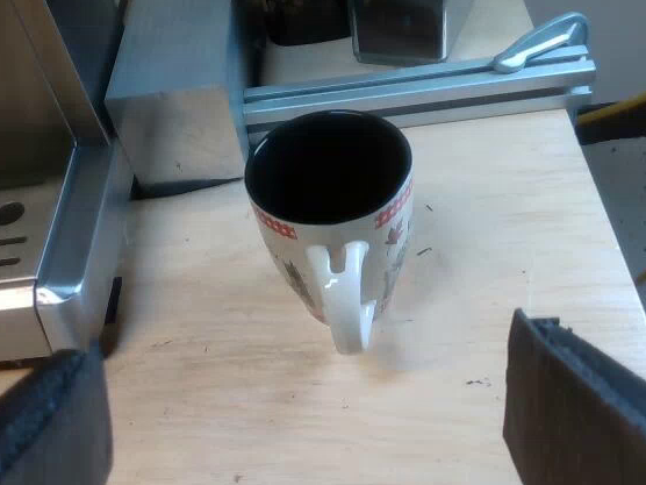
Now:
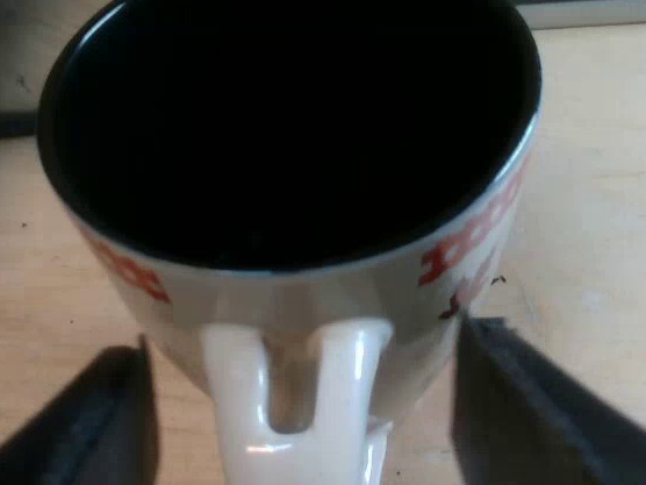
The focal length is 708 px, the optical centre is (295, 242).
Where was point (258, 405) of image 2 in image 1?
[327, 269]
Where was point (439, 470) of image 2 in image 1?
[400, 328]
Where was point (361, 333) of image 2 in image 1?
[358, 245]
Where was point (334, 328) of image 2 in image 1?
[349, 244]
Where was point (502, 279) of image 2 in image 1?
[430, 249]
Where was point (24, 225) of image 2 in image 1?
[187, 239]
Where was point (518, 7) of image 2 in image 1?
[438, 108]
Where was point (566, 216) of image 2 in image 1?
[461, 216]
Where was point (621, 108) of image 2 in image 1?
[492, 160]
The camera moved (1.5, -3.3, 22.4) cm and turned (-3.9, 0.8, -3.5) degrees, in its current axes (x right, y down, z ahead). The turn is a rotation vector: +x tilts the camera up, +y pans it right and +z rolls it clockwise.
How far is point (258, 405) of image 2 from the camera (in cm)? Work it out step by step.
Same point in image 1: (327, 269)
Lens distortion: small
With the camera's turn undone = (327, 269) rotated by (3.9, -0.8, 3.5) degrees = (317, 222)
Shift in y = 222 − 405 = -183 px
Pixels from centre = 222 − 242 = -20 px
Depth = (focal length × move down − pixels from centre × move ahead) ÷ shift = (708 × (-3.3) − (-20) × 22.4) ÷ (-183) = (-2336.4 − (-448)) ÷ (-183) = -1888.4 ÷ (-183) = 10.3 cm
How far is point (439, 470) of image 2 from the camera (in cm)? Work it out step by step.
Same point in image 1: (400, 328)
Lens distortion: small
With the camera's turn undone = (400, 328) rotated by (3.9, -0.8, 3.5) degrees = (385, 285)
Shift in y = 285 − 470 = -185 px
Pixels from centre = 285 − 242 = 43 px
Depth = (focal length × move down − pixels from centre × move ahead) ÷ shift = (708 × (-3.3) − 43 × 22.4) ÷ (-185) = (-2336.4 − 963.2) ÷ (-185) = -3299.6 ÷ (-185) = 17.8 cm
